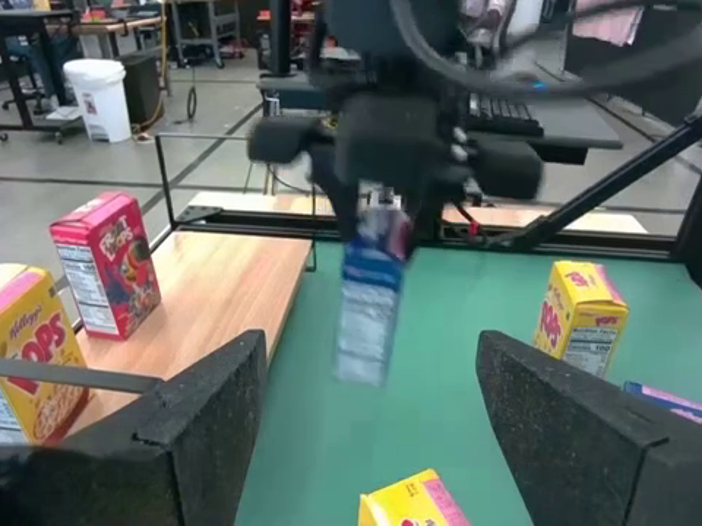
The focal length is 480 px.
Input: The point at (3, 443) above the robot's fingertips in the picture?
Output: No.
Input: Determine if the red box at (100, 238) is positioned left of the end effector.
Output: Yes.
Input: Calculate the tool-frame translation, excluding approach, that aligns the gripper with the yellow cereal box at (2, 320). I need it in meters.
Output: Left 0.218 meters, then down 0.077 meters.
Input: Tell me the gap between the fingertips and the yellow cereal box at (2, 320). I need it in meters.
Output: 0.286 meters.
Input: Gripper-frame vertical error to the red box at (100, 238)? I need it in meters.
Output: Down 0.061 meters.
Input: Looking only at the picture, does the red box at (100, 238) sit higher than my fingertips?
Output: Yes.
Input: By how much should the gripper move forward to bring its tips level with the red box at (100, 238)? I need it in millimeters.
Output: 295 millimeters.
